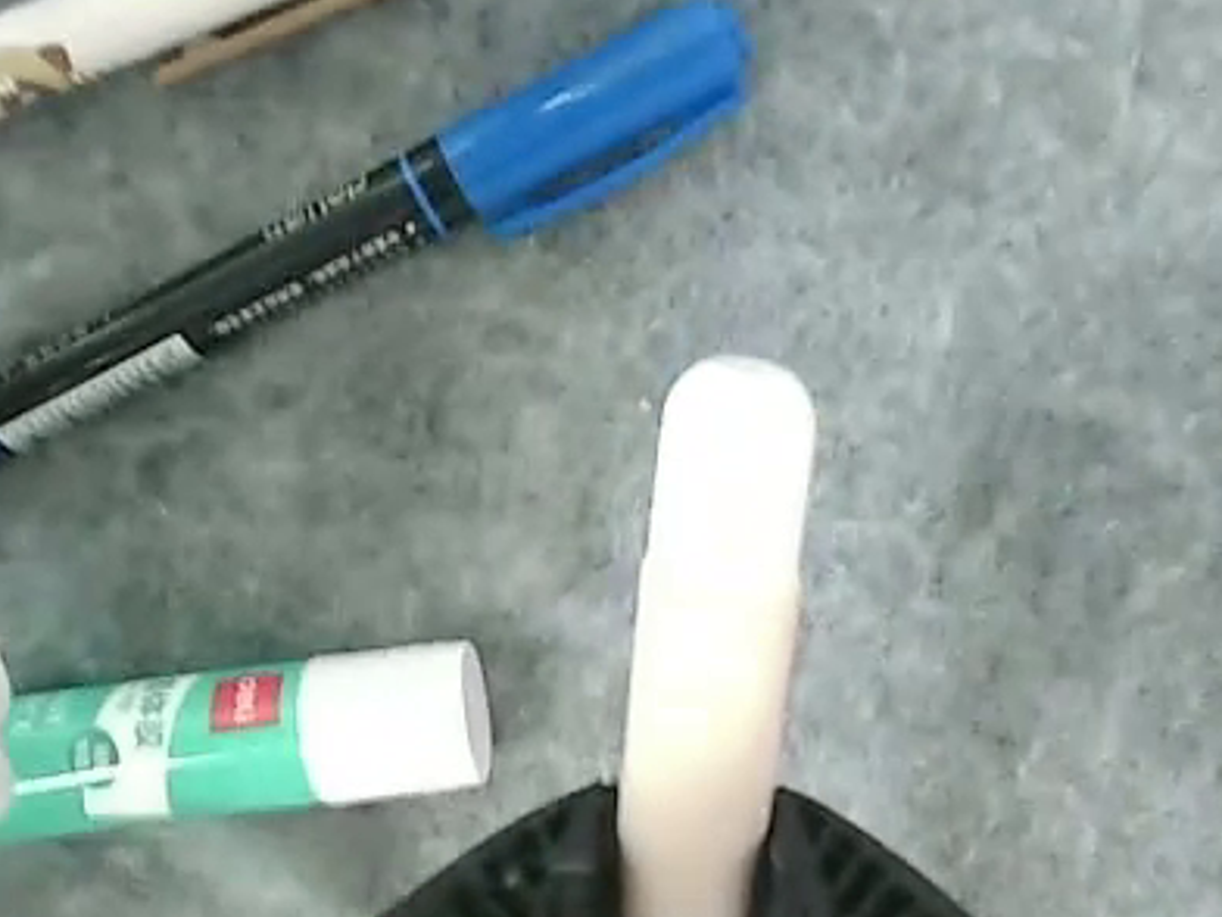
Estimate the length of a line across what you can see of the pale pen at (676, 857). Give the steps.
True size: about 1.2 cm
Opposite edges: (624, 852), (754, 865)
Size in the image = sqrt((754 - 624)^2 + (865 - 852)^2) = 131 px
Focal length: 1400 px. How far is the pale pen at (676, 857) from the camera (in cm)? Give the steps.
Distance = focal length * true size / size in the image = 1400 * 1.2 / 131 = 12.8 cm
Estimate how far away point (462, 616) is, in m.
0.200
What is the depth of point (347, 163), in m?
0.191
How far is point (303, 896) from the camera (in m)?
0.206
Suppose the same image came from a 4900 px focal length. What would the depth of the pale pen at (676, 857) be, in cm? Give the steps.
Distance = focal length * true size / size in the image = 4900 * 1.2 / 131 = 44.9 cm
